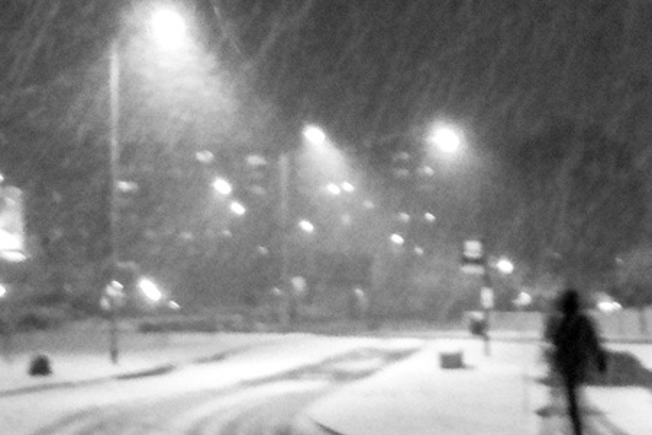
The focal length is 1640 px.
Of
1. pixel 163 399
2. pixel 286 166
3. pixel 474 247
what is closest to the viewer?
pixel 163 399

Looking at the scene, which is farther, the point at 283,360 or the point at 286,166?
the point at 286,166

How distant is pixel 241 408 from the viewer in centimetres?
2644

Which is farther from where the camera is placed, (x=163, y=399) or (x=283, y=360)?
(x=283, y=360)

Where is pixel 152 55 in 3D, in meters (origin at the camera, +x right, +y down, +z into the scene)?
(-6.29, -5.89, 60.24)

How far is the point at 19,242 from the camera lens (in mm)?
47167

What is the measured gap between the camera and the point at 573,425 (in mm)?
18259

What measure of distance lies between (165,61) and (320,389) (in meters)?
35.2

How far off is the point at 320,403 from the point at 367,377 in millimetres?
8232

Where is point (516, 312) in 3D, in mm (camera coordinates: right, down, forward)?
(9101, 4544, 78402)

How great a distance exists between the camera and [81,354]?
4858 cm

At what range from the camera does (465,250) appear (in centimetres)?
4014

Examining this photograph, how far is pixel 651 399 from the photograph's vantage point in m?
27.2

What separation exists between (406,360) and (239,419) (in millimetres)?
19350

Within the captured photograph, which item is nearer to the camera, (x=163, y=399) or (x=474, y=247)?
(x=163, y=399)

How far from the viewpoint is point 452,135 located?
46.9 m

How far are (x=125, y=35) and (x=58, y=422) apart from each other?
67.4 ft

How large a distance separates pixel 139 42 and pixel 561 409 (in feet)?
113

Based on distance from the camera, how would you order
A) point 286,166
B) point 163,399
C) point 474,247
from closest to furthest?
point 163,399
point 474,247
point 286,166

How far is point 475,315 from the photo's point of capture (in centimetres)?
5865

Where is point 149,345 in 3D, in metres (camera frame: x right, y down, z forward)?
(-5.64, 4.11, 54.07)

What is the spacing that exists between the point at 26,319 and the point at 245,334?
8.94 metres

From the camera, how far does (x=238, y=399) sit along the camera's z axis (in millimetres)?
28724
